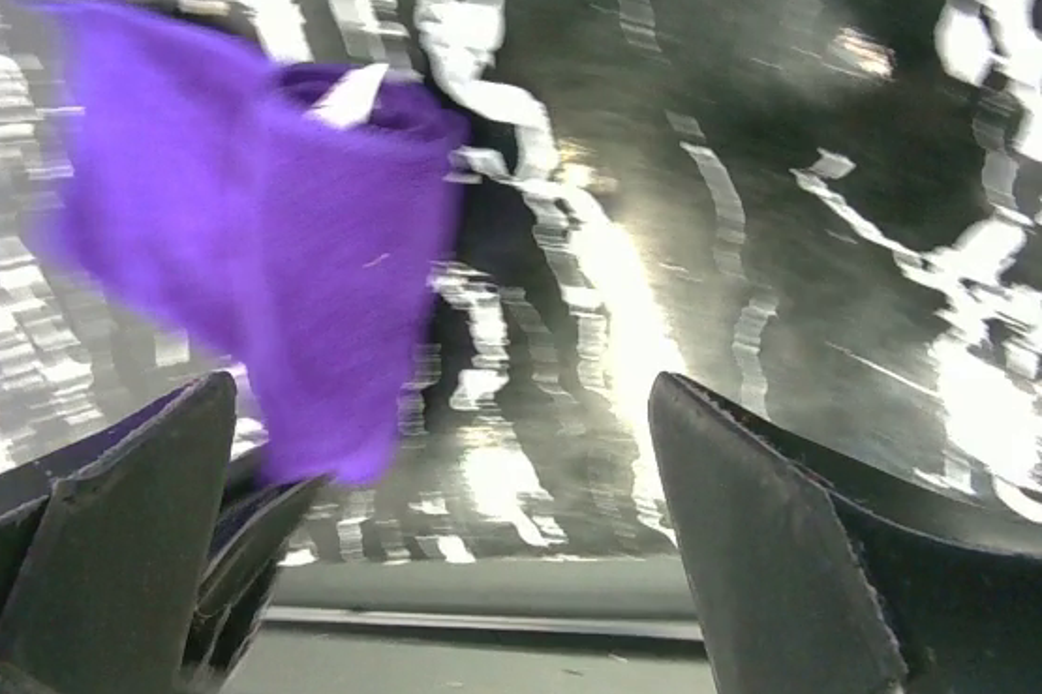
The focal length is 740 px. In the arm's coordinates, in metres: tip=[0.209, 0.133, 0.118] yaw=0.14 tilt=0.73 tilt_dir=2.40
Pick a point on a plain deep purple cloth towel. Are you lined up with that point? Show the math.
Plain deep purple cloth towel: at (276, 233)
Spot straight below the gripper: (618, 254)
Offset right in the picture: about -0.100 m
Offset up in the picture: about 0.007 m
Picture right, in the arm's axes = (cos(yaw), sin(yaw)) = (cos(0.14), sin(0.14)) = (0.990, 0.140)
Picture up, in the arm's axes = (-sin(yaw), cos(yaw)) = (-0.140, 0.990)
Move = offset right * picture right + offset up * picture up = -0.100 * (0.990, 0.140) + 0.007 * (-0.140, 0.990) = (-0.100, -0.007) m
Goal = tip + move = (0.209, 0.133) + (-0.100, -0.007) = (0.109, 0.126) m
Length of the move = sqrt((-0.100)^2 + (-0.007)^2) = 0.100 m
Lined up (within 0.02 m)? 0.100 >= 0.02, so no
